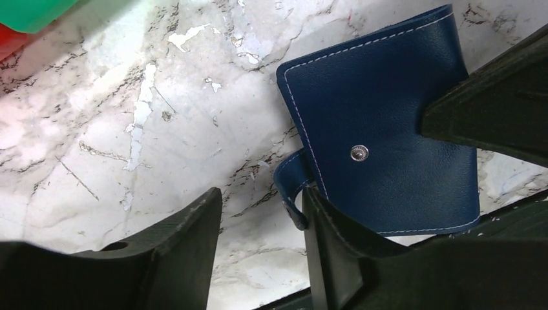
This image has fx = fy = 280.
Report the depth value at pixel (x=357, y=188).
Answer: I'd estimate 14.4 centimeters.
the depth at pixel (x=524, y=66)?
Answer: 8.9 centimeters.
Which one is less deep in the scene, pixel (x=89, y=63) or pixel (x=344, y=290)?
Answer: Pixel (x=344, y=290), it seems.
